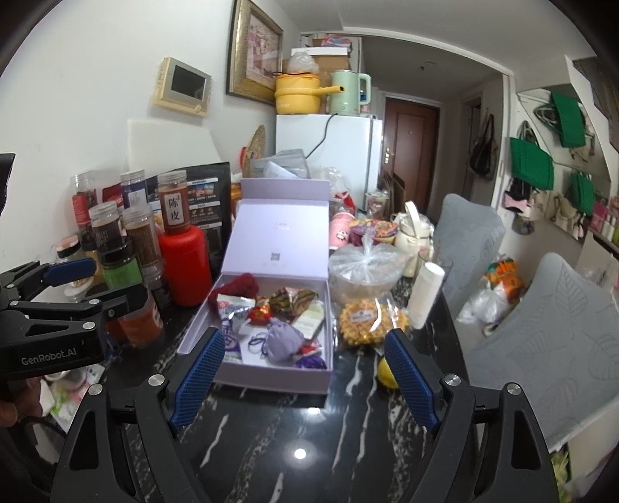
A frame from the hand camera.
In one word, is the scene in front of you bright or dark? Bright
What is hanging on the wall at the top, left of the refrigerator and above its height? A framed picture
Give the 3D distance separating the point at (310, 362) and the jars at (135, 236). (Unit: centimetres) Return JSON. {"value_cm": 34.4}
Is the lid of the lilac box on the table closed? No, it's open.
